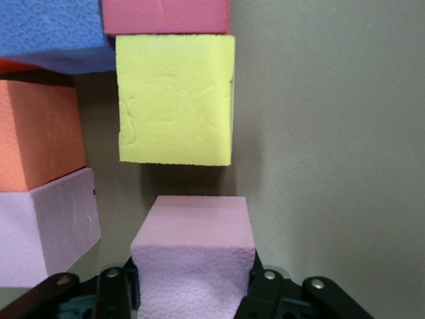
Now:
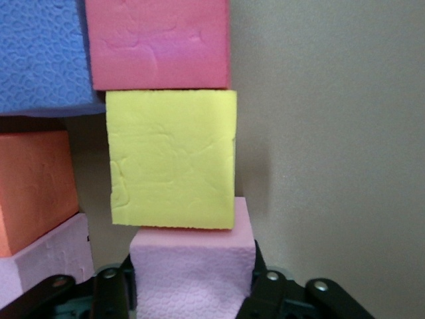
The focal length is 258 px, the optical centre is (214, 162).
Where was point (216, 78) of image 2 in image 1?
[217, 23]
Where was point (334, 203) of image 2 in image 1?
[326, 161]
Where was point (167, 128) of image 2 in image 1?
[171, 70]
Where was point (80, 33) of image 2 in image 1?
out of view
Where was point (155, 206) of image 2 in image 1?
[158, 144]
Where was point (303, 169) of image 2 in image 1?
[297, 127]
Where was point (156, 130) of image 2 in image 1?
[161, 72]
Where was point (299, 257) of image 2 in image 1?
[292, 212]
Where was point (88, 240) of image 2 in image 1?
[94, 193]
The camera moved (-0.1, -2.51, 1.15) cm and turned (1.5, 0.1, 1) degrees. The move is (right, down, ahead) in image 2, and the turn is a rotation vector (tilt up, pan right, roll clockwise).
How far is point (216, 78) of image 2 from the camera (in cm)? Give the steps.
Same point in image 1: (217, 23)
Lens distortion: small
With the camera's turn undone = (217, 23) rotated by (-1.5, -0.1, -1) degrees = (214, 32)
Parallax in y = 32 - 78 = -46 px
Pixels from centre = 32 - 162 = -130 px
Depth = (focal length * move down - pixels from centre * move ahead) / parallax = (258 * (-2.51) - (-130) * 1.15) / (-46) = (-647.58 - (-149.5)) / (-46) = -498.08 / (-46) = 10.8 cm
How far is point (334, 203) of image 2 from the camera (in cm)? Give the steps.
Same point in image 1: (326, 161)
Lens distortion: small
With the camera's turn undone = (326, 161) rotated by (-1.5, -0.1, -1) degrees = (326, 166)
Parallax in y = 166 - 203 = -37 px
Pixels from centre = 166 - 162 = 4 px
Depth = (focal length * move down - pixels from centre * move ahead) / parallax = (258 * (-2.51) - 4 * 1.15) / (-37) = (-647.58 - 4.6) / (-37) = -652.18 / (-37) = 17.6 cm
